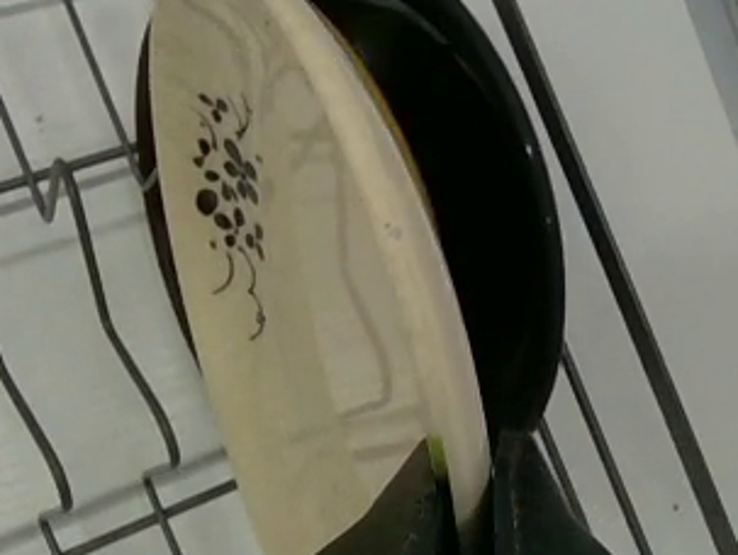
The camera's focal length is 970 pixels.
The distance from the camera to the surface at [709, 159] comes out to 38.1 cm.
In terms of distance to the camera, between the surface at [685, 390] and the surface at [288, 478] the larger belongs to the surface at [685, 390].
The distance of the surface at [666, 329] from the surface at [20, 249] is about 23.0 cm.
Along the camera's viewing axis, the surface at [383, 157] is 12.7 cm out.
The surface at [20, 249] lies at roughly 32.6 cm from the camera.
Seen from the camera, the surface at [697, 424] lies at a depth of 35.9 cm.
The picture puts the surface at [666, 329] at a depth of 36.3 cm.
